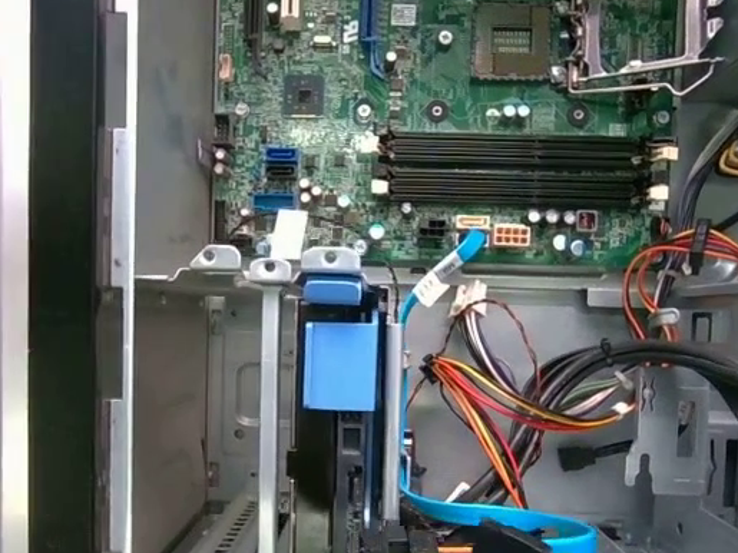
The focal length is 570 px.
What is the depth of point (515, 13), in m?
0.300
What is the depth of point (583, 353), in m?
0.275
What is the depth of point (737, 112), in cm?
29.1
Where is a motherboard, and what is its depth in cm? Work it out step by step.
Position in the image: (413, 116)
Edge pixels: (215, 119), (670, 128)
Span in pixels = √((670 − 215)² + (128 − 119)²) = 455 px
Real span ≈ 24.3 cm
Distance from the camera = focal length × real span / span in pixels = 570 × 24.3 / 455 = 30.4 cm
